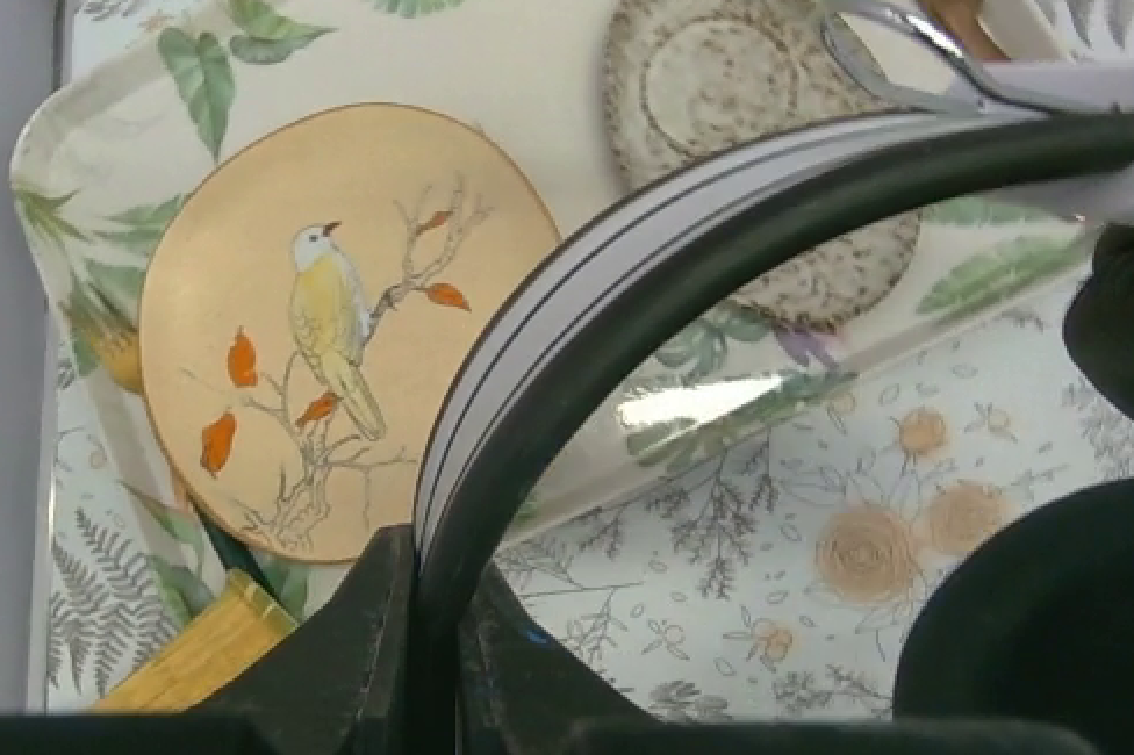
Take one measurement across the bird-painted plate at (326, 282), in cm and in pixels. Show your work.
Actual size ≈ 20.3 cm
Edges: (209, 515), (430, 111)
Apparent size = sqrt((430 - 209)^2 + (515 - 111)^2) = 460 px
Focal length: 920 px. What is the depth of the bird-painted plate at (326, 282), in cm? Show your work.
Depth = focal length * actual size / apparent size = 920 * 20.3 / 460 = 40.6 cm
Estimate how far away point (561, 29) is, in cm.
42.1
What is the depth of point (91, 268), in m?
0.462
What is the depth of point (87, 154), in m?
0.472
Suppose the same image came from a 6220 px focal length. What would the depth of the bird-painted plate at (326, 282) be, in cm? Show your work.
Depth = focal length * actual size / apparent size = 6220 * 20.3 / 460 = 274.5 cm
